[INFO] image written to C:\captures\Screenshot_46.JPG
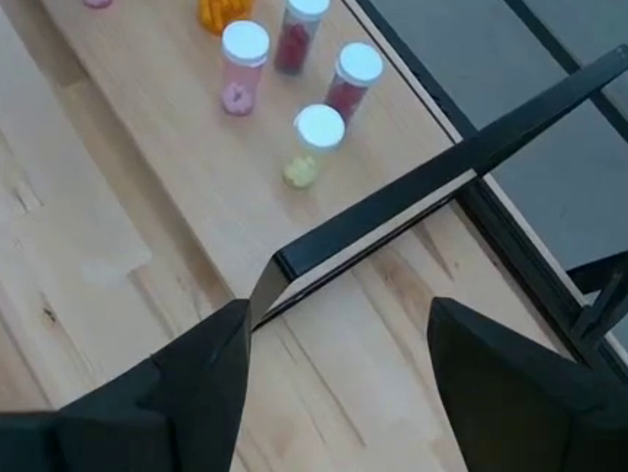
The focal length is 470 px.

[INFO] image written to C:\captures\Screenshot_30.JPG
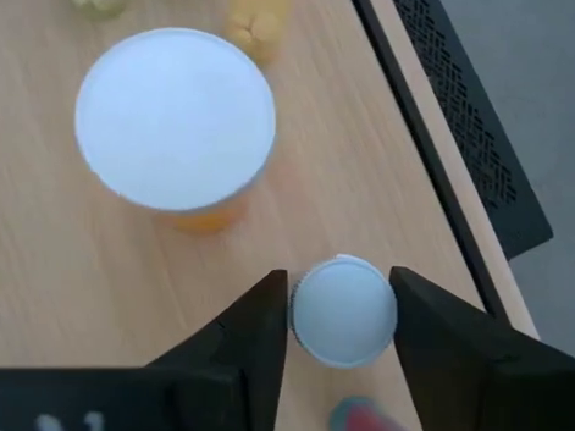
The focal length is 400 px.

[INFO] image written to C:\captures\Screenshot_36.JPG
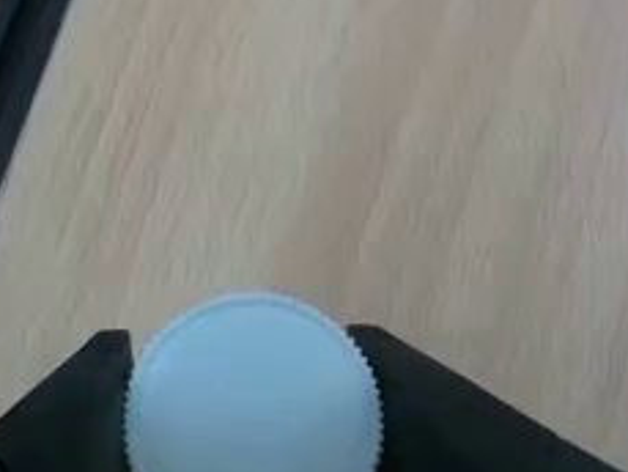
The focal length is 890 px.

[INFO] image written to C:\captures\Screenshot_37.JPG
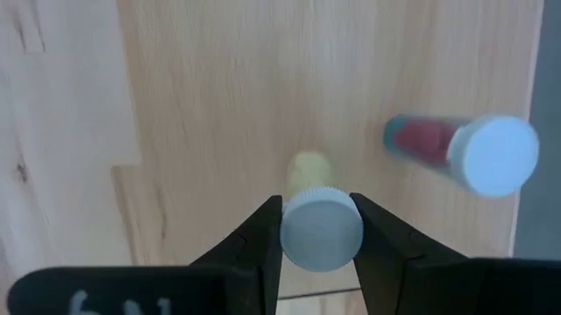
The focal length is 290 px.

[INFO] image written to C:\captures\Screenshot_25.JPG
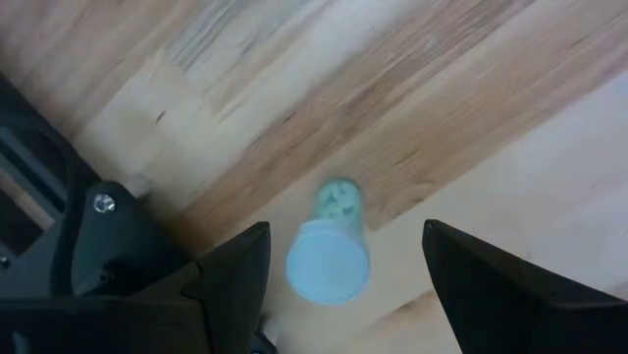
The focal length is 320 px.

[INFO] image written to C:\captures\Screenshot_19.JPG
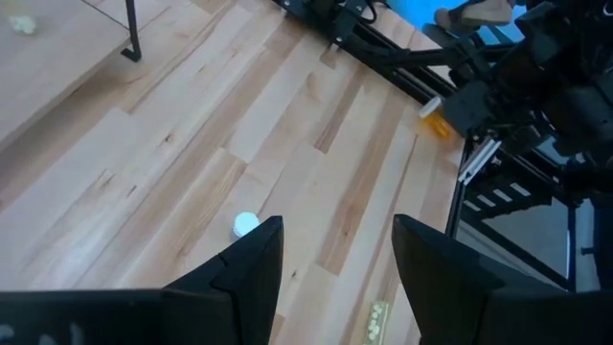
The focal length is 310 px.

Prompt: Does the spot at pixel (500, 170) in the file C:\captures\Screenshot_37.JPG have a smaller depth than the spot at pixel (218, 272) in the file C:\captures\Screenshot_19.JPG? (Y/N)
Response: N

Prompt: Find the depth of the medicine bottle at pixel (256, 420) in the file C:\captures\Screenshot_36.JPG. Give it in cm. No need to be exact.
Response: 9 cm

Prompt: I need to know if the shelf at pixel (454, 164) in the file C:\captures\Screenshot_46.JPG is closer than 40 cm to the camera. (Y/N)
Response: Y

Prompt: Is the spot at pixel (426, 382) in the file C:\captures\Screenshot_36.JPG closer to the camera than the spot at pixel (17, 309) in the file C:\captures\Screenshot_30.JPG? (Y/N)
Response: Y

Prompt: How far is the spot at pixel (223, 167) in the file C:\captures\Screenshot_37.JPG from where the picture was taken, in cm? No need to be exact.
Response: 14 cm

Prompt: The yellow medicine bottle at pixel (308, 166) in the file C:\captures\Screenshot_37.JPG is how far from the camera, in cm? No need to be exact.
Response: 14 cm

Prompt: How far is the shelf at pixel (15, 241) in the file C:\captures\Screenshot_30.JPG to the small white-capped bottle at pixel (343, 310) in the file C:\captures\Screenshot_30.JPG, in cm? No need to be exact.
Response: 12 cm

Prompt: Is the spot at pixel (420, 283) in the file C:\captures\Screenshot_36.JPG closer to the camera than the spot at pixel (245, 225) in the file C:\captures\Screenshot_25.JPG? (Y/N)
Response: Y

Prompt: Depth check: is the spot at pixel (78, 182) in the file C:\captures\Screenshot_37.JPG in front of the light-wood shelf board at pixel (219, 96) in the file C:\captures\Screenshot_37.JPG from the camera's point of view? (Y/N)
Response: N

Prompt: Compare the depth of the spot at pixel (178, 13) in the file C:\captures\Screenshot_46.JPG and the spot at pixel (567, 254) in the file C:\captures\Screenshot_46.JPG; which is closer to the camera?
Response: The spot at pixel (178, 13) in the file C:\captures\Screenshot_46.JPG

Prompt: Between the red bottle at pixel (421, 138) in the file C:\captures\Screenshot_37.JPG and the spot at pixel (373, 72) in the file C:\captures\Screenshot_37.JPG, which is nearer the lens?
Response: The red bottle at pixel (421, 138) in the file C:\captures\Screenshot_37.JPG

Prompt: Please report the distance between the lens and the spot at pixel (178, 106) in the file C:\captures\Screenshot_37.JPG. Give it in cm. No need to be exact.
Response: 13 cm

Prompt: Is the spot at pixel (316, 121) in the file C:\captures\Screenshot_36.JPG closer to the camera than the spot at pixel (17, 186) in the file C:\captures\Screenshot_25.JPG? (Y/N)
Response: Y

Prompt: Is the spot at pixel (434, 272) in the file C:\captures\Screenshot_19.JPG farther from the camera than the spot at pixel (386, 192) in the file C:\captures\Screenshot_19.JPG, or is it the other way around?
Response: The spot at pixel (386, 192) in the file C:\captures\Screenshot_19.JPG

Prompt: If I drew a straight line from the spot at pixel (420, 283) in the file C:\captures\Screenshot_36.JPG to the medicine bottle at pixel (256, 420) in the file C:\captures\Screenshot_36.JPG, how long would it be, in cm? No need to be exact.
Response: 8 cm

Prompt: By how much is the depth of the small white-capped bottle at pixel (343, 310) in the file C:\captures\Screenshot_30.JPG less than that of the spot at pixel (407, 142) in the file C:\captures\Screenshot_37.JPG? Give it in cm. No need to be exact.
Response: 3 cm

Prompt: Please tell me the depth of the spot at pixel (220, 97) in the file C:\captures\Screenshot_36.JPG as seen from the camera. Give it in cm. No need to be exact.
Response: 16 cm

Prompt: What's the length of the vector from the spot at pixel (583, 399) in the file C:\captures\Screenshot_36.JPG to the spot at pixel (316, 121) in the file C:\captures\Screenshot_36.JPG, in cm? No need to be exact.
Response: 7 cm

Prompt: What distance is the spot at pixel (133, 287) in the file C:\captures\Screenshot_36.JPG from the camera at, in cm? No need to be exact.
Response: 16 cm

